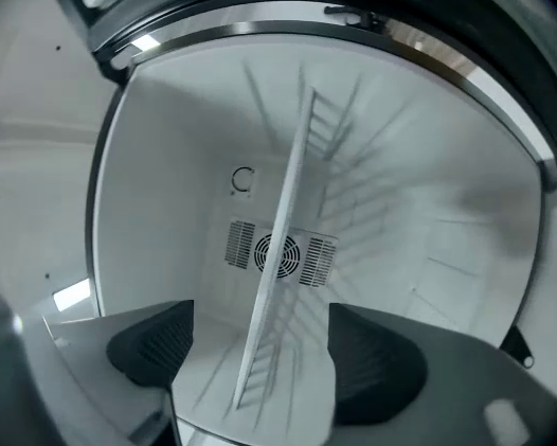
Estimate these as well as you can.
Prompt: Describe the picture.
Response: A gripper with two dark-tipped fingers is in front of a white, empty-looking compartment with a thin white divider and a round fan grille flanked by slotted vents at the back.

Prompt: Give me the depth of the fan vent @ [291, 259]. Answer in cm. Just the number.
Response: 27.5

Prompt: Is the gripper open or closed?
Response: It is open.

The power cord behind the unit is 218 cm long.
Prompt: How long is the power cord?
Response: The power cord is 218 cm long.

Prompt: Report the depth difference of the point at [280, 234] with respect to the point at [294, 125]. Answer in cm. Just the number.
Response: -5.6

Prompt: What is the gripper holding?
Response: The gripper isn't holding anything.

